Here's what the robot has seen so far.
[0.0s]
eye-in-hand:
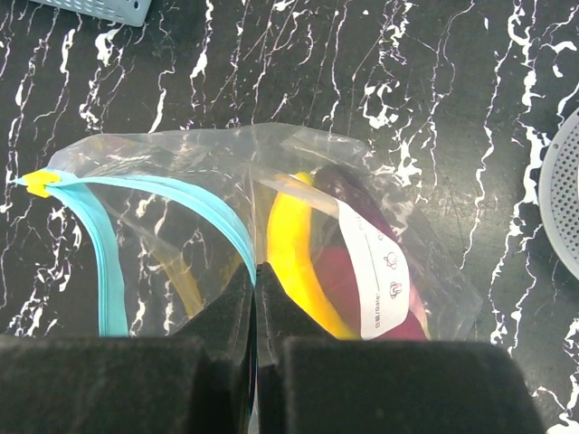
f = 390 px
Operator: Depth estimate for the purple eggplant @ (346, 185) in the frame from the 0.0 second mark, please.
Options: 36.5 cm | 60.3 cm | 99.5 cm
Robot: 36.5 cm
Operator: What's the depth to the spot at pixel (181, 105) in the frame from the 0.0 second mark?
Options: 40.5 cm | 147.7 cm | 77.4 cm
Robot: 40.5 cm
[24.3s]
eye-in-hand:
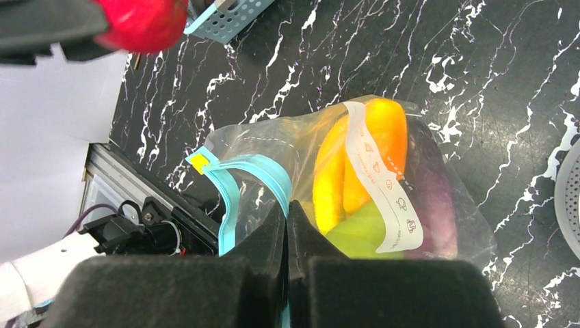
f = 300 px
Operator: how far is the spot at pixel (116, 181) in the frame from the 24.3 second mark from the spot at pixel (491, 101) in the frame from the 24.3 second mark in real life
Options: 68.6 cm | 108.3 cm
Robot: 68.6 cm
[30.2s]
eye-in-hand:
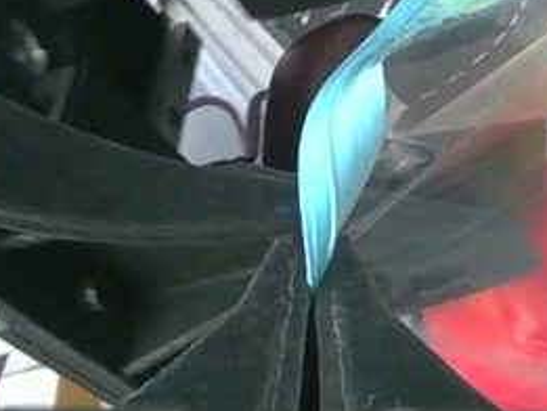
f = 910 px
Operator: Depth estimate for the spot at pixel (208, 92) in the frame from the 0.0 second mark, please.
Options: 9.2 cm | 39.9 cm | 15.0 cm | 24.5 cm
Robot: 39.9 cm
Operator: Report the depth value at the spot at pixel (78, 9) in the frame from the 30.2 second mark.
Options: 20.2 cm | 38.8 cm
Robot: 20.2 cm
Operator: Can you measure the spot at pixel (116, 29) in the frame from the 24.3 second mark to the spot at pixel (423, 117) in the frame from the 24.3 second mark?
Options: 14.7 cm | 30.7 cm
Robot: 30.7 cm
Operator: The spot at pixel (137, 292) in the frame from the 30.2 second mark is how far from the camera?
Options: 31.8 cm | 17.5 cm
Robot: 17.5 cm
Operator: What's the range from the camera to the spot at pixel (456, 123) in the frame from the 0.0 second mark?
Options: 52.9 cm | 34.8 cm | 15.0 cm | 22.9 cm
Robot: 34.8 cm
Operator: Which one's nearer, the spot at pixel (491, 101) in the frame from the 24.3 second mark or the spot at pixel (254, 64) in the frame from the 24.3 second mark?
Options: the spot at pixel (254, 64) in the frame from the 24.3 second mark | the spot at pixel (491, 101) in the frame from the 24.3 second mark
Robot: the spot at pixel (491, 101) in the frame from the 24.3 second mark
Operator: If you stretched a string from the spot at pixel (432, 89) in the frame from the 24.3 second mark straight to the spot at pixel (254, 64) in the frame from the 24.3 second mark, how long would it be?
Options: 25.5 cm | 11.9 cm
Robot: 25.5 cm
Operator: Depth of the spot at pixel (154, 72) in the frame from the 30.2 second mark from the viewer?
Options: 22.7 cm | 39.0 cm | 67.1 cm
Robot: 22.7 cm
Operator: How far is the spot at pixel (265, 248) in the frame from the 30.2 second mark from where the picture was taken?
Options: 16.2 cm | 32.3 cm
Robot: 16.2 cm
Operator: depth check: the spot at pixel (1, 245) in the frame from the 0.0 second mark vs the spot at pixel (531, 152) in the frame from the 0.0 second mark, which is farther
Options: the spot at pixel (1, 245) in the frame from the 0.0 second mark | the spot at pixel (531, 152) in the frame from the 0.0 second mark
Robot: the spot at pixel (1, 245) in the frame from the 0.0 second mark
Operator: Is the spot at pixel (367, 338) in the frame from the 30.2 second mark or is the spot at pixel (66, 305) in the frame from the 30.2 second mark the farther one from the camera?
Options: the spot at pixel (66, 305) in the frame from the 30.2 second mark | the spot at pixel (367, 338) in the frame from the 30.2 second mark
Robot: the spot at pixel (66, 305) in the frame from the 30.2 second mark
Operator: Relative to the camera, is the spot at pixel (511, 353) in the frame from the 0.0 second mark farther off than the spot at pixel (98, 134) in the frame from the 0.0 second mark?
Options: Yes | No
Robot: No
